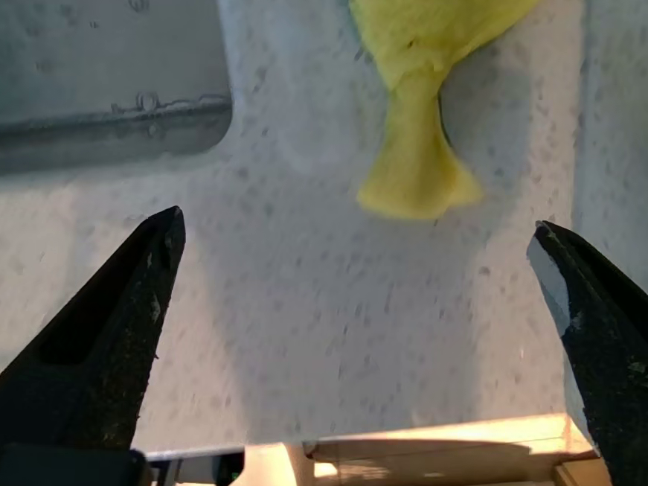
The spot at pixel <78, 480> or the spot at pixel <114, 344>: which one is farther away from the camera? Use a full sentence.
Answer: Of the two, the spot at pixel <78, 480> and the spot at pixel <114, 344>, the farther is the spot at pixel <114, 344>.
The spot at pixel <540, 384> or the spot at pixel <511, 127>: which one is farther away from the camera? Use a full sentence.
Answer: Of the two, the spot at pixel <540, 384> and the spot at pixel <511, 127>, the farther is the spot at pixel <540, 384>.
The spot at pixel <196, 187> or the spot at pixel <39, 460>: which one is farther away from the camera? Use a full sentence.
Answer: Of the two, the spot at pixel <196, 187> and the spot at pixel <39, 460>, the farther is the spot at pixel <196, 187>.
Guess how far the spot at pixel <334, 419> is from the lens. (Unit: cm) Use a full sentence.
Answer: By my estimate, the spot at pixel <334, 419> is 17.1 centimetres from the camera.
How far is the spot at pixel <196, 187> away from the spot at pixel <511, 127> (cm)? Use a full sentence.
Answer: The spot at pixel <196, 187> and the spot at pixel <511, 127> sit about 9.7 centimetres from each other.
